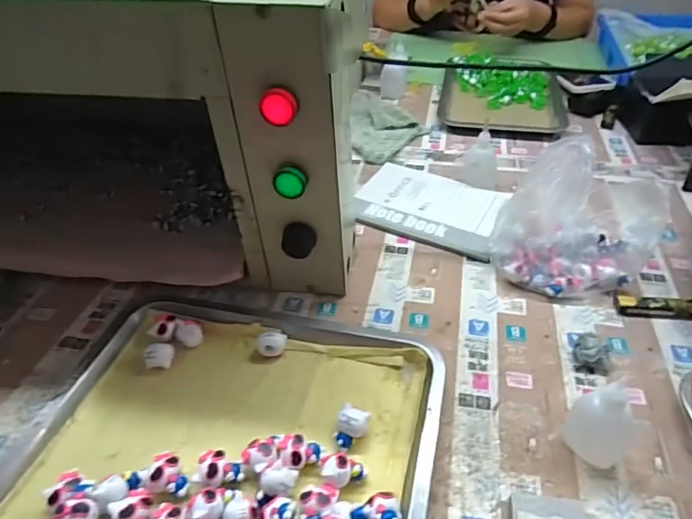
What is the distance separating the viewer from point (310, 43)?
346 mm

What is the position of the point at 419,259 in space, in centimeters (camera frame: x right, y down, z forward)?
(8.5, -0.1, 54.7)

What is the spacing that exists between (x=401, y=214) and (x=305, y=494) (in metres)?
0.353

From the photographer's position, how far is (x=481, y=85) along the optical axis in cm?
86.3

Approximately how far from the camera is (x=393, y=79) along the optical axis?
2.780ft

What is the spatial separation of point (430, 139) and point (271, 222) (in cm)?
38.6

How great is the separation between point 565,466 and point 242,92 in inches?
15.08

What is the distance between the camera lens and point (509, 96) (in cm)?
82.0

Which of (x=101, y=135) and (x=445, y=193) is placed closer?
(x=445, y=193)

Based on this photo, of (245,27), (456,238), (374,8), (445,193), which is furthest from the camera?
(374,8)

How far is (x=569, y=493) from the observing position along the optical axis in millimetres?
345

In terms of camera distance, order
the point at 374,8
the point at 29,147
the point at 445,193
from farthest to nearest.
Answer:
the point at 374,8 → the point at 29,147 → the point at 445,193

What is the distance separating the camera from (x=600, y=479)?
35.0cm

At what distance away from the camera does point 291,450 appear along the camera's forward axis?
35.8 centimetres

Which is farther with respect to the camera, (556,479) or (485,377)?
(485,377)

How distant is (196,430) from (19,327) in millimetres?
233

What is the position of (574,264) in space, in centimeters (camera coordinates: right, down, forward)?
(24.3, 0.5, 49.3)

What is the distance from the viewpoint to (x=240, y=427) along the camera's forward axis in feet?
1.320

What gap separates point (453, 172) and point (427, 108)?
8.46 inches

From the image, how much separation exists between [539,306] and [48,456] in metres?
0.448

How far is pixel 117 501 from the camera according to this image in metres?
0.336

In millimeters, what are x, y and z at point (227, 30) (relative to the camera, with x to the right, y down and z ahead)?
(-84, -163, 349)

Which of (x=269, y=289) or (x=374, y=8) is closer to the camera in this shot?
(x=269, y=289)
